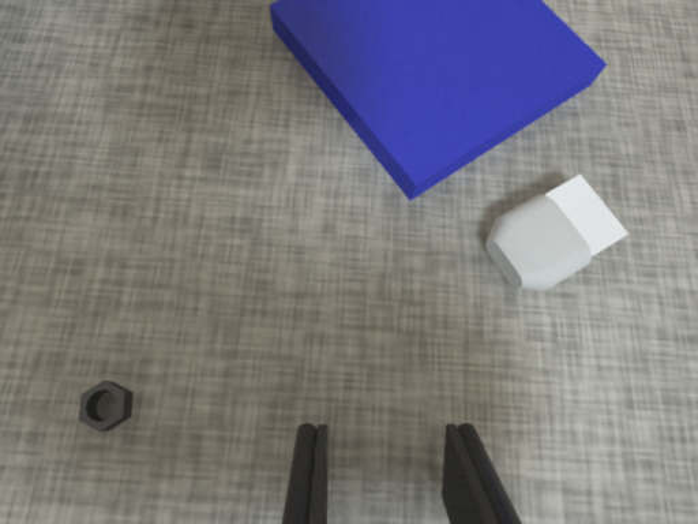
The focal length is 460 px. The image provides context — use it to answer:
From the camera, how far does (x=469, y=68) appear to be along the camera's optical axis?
13.3 cm

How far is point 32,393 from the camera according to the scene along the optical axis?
108 millimetres

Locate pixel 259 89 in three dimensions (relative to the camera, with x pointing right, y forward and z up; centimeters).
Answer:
(-2.7, 13.8, 5.2)

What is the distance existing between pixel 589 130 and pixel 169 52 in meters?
0.130

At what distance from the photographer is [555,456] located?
11.0 cm

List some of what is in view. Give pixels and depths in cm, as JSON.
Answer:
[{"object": "nut", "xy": [93, 400], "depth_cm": 10.6}, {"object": "tile", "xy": [435, 74], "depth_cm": 13.2}, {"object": "plug", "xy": [552, 235], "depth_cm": 11.6}]

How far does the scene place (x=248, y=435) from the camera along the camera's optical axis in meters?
0.108

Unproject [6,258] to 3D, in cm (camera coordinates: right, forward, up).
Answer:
(-8.8, 11.8, 0.1)

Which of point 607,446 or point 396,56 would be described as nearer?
point 607,446

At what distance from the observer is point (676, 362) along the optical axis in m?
0.118

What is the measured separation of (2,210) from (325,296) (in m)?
0.089

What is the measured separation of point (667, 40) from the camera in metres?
0.152

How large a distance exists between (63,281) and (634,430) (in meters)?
0.147

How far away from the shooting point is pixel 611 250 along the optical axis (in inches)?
5.00

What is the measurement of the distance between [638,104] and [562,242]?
2.51 inches

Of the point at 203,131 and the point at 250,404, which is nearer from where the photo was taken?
the point at 250,404

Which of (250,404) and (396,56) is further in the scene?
(396,56)

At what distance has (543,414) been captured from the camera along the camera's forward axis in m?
0.112
